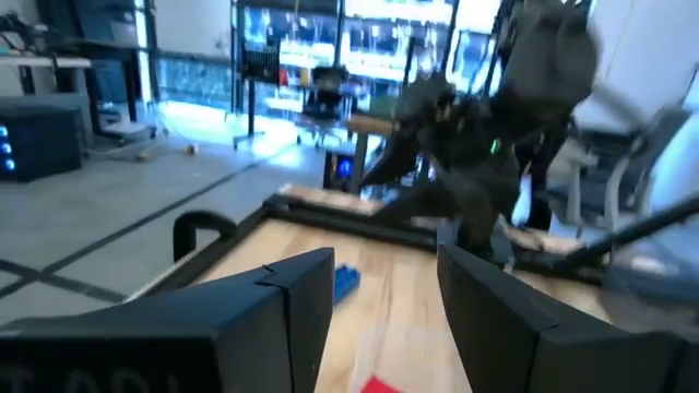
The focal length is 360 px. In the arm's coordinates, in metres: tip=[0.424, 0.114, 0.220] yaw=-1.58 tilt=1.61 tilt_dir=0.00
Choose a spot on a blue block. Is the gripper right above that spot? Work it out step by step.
Blue block: pixel (346, 281)
Spot straight below the gripper: below the image
Error right in the image ≈ 0.004 m
Error up in the image ≈ 0.312 m
Image right, in the arm's axes = (cos(yaw), sin(yaw)) = (cos(-1.58), sin(-1.58)) = (-0.009, -1.000)
Image up, in the arm's axes = (-sin(yaw), cos(yaw)) = (1.000, -0.009)
Move = error right * image right + error up * image up = 0.004 * (-0.009, -1.000) + 0.312 * (1.000, -0.009) = (0.312, -0.007) m
New position = tip + move = (0.424, 0.114) + (0.312, -0.007) = (0.736, 0.107) m
Length of the move = sqrt(0.312^2 + (-0.007)^2) = 0.312 m
Lined up (within 0.02 m)? 0.312 >= 0.02, so no
